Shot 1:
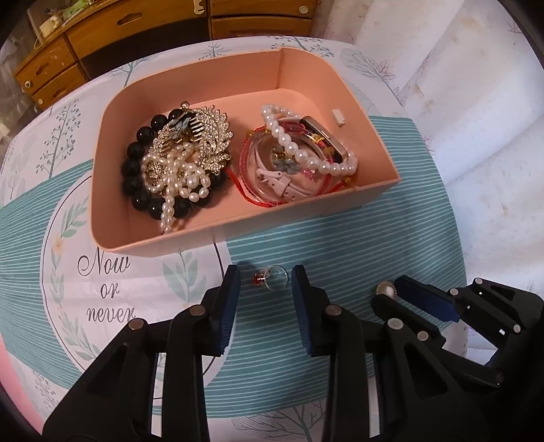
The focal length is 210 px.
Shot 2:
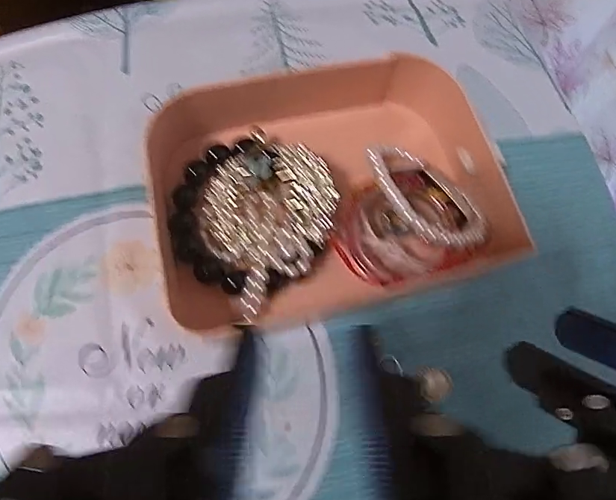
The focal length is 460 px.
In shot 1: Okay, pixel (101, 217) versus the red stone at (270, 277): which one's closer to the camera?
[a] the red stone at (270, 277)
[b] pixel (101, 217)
[b] pixel (101, 217)

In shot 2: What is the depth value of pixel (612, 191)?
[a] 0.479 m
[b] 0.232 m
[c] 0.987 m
[a] 0.479 m

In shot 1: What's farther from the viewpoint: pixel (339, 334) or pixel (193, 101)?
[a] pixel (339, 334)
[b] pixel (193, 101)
[b] pixel (193, 101)

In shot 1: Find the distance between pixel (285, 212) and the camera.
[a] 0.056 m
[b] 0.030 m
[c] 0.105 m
[c] 0.105 m

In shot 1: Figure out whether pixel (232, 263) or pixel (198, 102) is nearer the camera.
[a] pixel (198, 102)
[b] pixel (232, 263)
[b] pixel (232, 263)

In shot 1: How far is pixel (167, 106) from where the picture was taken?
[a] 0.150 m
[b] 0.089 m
[a] 0.150 m

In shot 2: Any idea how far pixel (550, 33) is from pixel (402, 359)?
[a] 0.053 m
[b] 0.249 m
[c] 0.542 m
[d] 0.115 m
[c] 0.542 m

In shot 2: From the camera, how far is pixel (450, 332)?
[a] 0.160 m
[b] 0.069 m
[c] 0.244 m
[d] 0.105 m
[c] 0.244 m

